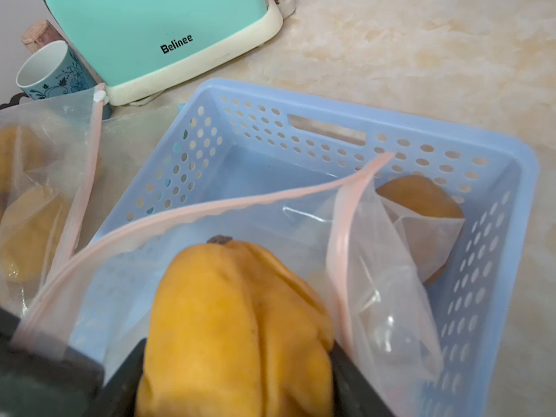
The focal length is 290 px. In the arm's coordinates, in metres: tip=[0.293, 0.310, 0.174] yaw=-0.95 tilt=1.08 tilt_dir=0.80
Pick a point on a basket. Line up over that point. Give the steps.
Basket: pixel (522, 188)
Spot straight below the gripper: (238, 353)
Error right in the picture ≈ 0.137 m
Error up in the picture ≈ 0.079 m
Picture right, in the arm's axes = (cos(yaw), sin(yaw)) = (cos(-0.95), sin(-0.95)) = (0.582, -0.813)
Picture up, in the arm's axes = (-sin(yaw), cos(yaw)) = (0.813, 0.582)
Move = error right × picture right + error up × picture up = 0.137 × (0.582, -0.813) + 0.079 × (0.813, 0.582) = (0.144, -0.065) m
Target = tip + move = (0.293, 0.310) + (0.144, -0.065) = (0.437, 0.245) m
Length of the move = √(0.144² + (-0.065)²) = 0.158 m
Lined up already (within 0.02 m)? 0.158 ≥ 0.02, so no
